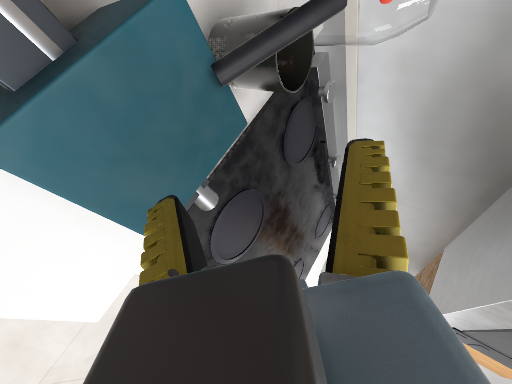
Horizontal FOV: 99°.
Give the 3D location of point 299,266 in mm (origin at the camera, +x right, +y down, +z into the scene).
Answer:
(222, 381, 1115)

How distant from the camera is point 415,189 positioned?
127.4 centimetres

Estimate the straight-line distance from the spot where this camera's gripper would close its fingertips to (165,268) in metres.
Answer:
0.076

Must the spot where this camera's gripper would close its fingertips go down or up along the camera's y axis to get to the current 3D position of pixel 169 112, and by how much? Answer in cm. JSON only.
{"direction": "up", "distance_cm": 6.5}

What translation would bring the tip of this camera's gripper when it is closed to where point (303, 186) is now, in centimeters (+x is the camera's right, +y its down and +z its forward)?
(17.5, -1.8, 67.9)

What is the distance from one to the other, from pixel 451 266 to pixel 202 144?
1268mm

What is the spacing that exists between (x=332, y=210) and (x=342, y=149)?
1.305 ft

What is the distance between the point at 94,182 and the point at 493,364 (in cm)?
256.2

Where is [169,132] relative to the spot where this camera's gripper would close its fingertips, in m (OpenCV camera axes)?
(-0.080, -0.050, 0.050)

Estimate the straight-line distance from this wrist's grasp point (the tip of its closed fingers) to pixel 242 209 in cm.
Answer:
41.9

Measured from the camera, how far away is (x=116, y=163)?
16.8 cm

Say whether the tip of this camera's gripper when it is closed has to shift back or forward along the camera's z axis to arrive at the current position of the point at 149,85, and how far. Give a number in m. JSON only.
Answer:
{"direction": "forward", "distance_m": 0.025}

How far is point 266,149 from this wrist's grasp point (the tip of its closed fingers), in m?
0.428

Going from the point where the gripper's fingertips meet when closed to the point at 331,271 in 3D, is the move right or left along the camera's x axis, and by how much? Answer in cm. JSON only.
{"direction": "right", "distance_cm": 1.9}

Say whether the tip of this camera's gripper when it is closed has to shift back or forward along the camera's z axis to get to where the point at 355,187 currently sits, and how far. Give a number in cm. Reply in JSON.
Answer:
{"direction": "back", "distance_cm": 5.2}

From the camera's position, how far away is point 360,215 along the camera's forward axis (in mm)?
77

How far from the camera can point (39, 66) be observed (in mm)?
158

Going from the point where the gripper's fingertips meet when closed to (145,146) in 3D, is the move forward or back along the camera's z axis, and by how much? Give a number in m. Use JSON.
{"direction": "forward", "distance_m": 0.038}

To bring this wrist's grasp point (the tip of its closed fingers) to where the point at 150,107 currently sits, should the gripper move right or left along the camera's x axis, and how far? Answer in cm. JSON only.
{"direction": "left", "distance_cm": 8.8}

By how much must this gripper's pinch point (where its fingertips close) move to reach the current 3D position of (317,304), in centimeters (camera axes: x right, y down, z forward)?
(1.0, 2.8, -9.5)
